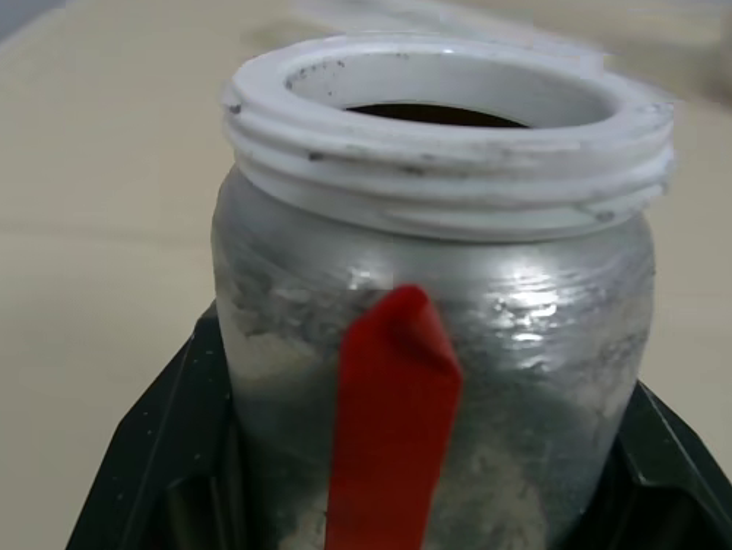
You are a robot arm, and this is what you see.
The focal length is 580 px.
Question: How far away does the surface at [332, 201] sit from the point where this was shot (mm)?
Answer: I'd estimate 54 millimeters.

Question: what depth is the surface at [259, 234] at
Answer in mm.
Answer: Depth: 57 millimeters.

Question: I'd like the distance from the camera to the surface at [640, 199]. Answer in mm.
Answer: The camera is 65 millimeters from the surface at [640, 199].

Question: In this picture, how far from the camera is the surface at [593, 541] (mm)?
Answer: 65 millimeters, roughly.

Question: Let me know the depth of the surface at [666, 435]. Answer in mm.
Answer: 66 millimeters or so.

